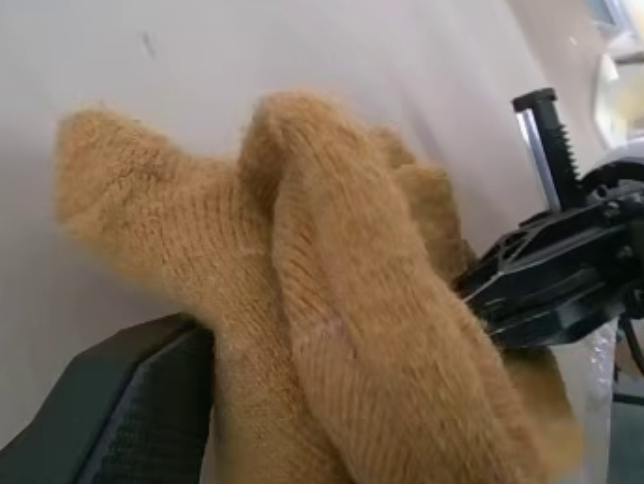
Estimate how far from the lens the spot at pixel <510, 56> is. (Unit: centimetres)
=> 39.3 cm.
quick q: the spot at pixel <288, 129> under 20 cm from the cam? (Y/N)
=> Y.
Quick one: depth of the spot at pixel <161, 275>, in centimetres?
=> 9.5 cm.
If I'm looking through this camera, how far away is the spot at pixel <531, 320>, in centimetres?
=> 18.7 cm.
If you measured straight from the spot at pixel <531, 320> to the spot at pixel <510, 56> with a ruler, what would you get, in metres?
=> 0.244 m.
